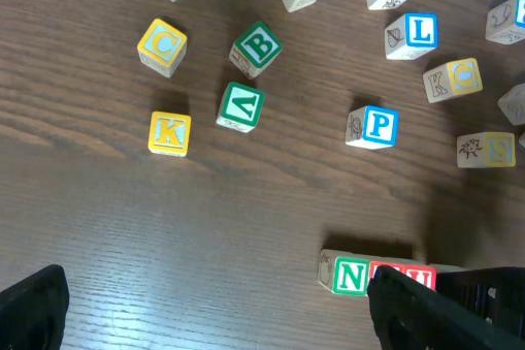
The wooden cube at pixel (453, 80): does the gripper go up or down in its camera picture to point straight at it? Up
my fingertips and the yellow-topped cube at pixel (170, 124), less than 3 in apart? No
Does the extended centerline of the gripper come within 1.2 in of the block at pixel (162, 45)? No
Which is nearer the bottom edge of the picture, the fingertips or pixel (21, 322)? Pixel (21, 322)
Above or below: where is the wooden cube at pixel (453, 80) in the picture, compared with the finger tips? Above
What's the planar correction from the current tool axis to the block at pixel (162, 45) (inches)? Left: 1.6 in, up: 1.6 in
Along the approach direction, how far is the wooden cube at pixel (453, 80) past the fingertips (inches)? Approximately 8.8 in
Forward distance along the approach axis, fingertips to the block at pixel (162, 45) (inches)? Approximately 8.1 in
